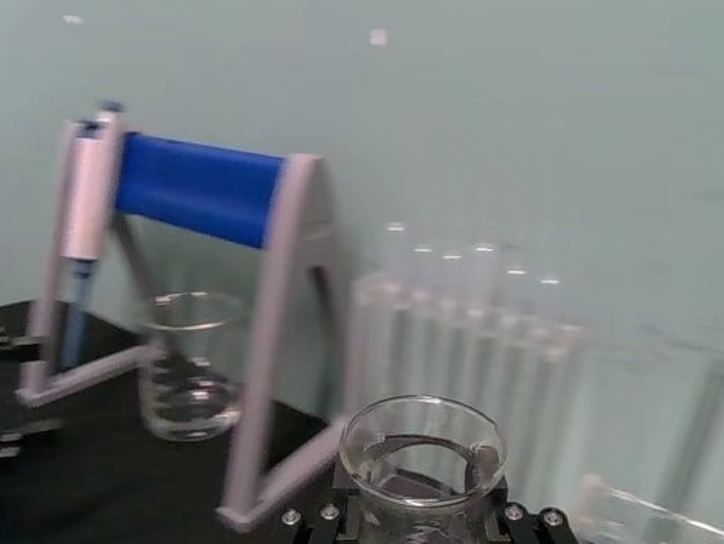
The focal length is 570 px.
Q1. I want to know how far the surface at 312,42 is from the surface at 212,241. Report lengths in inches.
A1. 9.6 inches

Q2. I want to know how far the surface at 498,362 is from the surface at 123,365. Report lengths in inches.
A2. 16.9 inches

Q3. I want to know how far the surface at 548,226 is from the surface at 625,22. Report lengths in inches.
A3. 5.4 inches

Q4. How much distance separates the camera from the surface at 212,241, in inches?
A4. 24.3 inches

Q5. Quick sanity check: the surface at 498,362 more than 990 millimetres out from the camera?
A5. nope

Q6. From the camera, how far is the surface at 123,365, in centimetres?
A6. 64.2 centimetres

